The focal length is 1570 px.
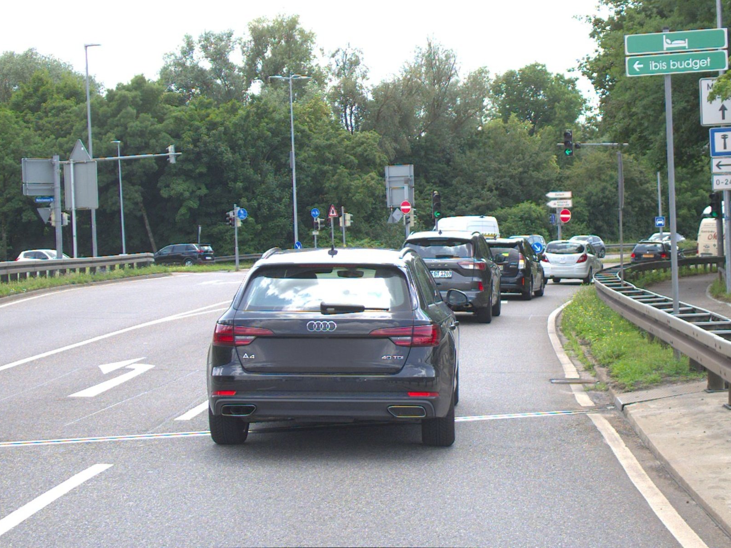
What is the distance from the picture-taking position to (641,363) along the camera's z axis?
56.4 feet

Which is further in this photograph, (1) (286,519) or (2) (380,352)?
(2) (380,352)

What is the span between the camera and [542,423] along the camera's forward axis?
43.1 ft

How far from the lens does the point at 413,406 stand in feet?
33.6

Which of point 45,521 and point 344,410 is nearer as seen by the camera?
point 45,521

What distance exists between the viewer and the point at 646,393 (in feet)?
47.6

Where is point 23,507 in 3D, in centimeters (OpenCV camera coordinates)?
(-194, 132, 888)

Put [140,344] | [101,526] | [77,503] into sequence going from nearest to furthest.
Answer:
[101,526] < [77,503] < [140,344]

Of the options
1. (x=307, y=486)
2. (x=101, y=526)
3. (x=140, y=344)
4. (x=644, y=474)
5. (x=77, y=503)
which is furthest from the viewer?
(x=140, y=344)

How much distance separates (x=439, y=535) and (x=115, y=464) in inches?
127

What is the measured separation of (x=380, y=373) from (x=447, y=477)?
80 cm

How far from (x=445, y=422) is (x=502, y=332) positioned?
1547 cm

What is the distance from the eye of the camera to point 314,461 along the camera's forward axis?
10705 millimetres

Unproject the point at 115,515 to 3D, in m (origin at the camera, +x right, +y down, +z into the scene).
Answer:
(-1.38, 1.32, 8.61)

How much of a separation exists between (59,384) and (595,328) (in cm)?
959

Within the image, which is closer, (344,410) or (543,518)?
(543,518)

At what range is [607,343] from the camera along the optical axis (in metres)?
21.2

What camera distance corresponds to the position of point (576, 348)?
71.6ft

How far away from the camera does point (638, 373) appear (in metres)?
16.1

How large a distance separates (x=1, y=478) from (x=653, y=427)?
205 inches

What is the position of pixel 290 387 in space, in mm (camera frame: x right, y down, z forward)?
(-492, 741, 10270)

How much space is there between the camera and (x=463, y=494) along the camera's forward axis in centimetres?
948

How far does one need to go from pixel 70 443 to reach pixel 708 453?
465 cm
